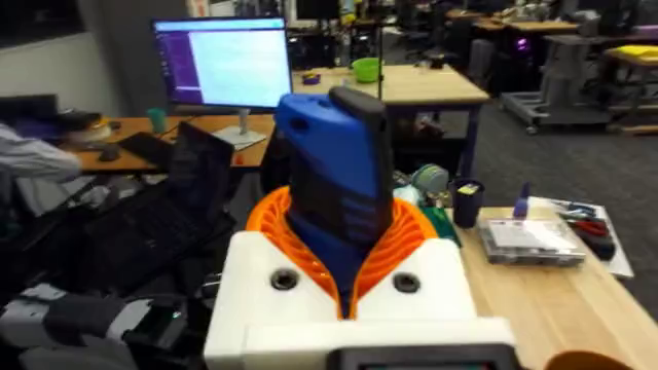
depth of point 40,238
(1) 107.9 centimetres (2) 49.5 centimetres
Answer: 1
